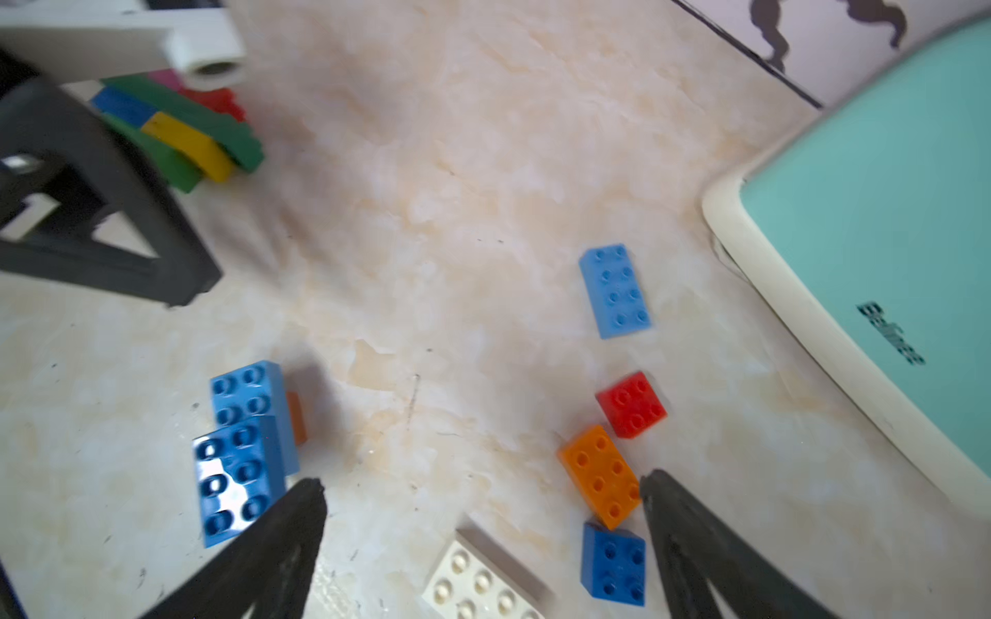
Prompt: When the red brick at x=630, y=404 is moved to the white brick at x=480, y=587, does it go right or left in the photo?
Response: left

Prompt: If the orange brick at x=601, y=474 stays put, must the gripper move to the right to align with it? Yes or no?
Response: yes

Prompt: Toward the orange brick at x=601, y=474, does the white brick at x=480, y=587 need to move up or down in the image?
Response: up

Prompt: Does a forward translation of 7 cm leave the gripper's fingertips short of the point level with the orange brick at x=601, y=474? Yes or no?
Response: yes

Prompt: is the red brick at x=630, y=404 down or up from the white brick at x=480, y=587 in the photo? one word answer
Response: up

